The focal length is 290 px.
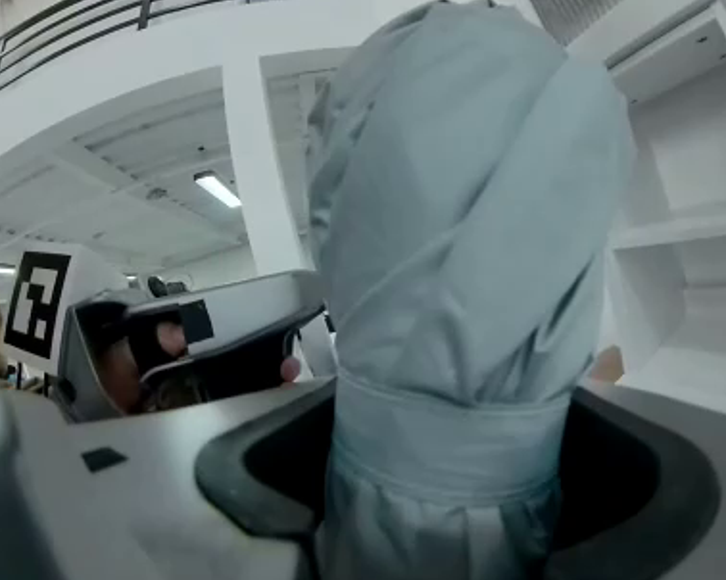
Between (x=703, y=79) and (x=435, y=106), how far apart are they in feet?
1.984

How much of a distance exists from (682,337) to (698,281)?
12.8cm

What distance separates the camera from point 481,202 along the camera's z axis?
61 millimetres

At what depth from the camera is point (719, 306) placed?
0.296 m

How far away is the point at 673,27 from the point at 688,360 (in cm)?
50.8

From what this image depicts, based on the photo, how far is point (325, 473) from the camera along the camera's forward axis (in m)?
0.104

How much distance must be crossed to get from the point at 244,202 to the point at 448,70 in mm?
1452

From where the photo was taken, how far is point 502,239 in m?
0.061

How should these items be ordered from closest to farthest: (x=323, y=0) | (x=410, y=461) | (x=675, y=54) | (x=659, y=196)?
(x=410, y=461) → (x=675, y=54) → (x=659, y=196) → (x=323, y=0)

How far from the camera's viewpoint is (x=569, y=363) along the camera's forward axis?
6.8 cm

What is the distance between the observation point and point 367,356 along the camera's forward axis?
0.269 feet

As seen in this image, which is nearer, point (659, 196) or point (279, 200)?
point (659, 196)

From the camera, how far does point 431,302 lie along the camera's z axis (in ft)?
0.226

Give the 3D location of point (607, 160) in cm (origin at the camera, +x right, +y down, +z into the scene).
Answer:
(6.5, -3.4, 5.4)

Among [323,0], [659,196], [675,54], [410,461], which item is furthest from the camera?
[323,0]

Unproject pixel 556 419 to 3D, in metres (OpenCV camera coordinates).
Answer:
(0.053, 0.041, 0.072)

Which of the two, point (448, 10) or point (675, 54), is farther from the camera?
point (675, 54)

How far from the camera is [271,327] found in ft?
0.508

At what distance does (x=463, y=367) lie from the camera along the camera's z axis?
67mm

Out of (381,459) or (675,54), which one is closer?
(381,459)

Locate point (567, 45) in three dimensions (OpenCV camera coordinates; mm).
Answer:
(268, -341, 243)

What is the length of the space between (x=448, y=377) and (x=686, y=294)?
0.685m

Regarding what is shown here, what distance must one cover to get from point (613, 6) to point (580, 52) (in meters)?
0.079
